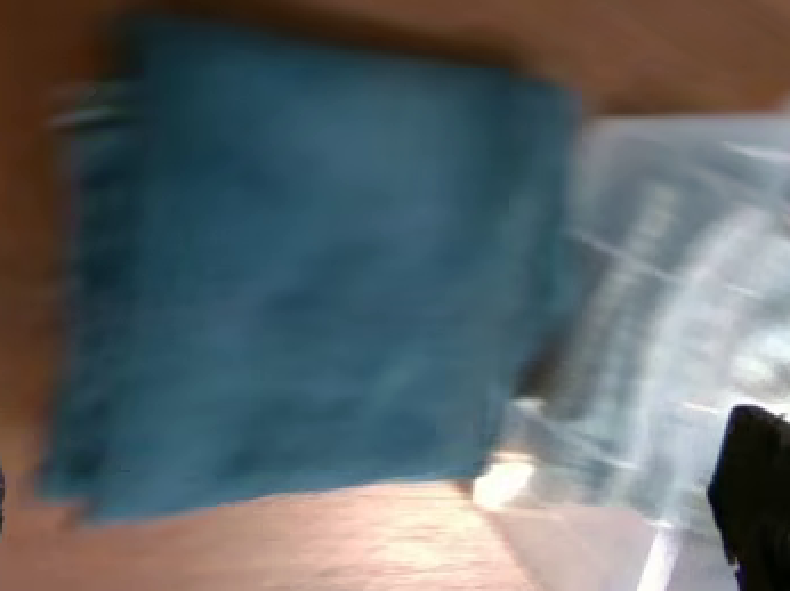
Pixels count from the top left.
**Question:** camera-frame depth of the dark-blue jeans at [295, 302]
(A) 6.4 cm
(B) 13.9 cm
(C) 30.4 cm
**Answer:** (C) 30.4 cm

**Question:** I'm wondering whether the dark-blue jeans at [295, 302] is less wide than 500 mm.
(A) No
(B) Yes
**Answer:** (B) Yes

